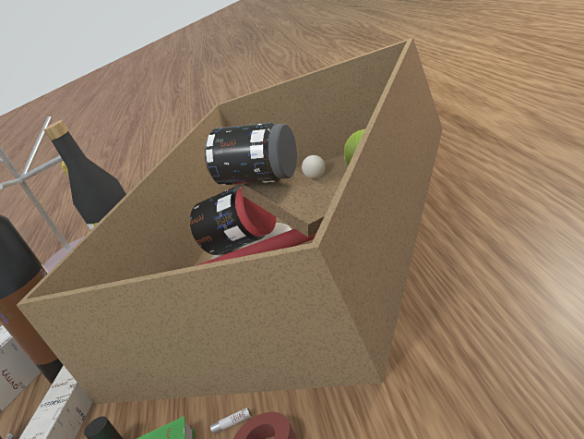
Query: The spot at <34, 373> or the spot at <303, 320>: which one is farther away from the camera?
Result: the spot at <34, 373>
Query: The spot at <500, 38> or the spot at <245, 322>: which one is farther away from the camera?
Result: the spot at <500, 38>
Query: The spot at <130, 426> or the spot at <163, 152>: which one is farther away from the camera?
Result: the spot at <163, 152>
Query: The spot at <163, 152> to the spot at <500, 38>, how far? Answer in cm.
Result: 94.6 centimetres
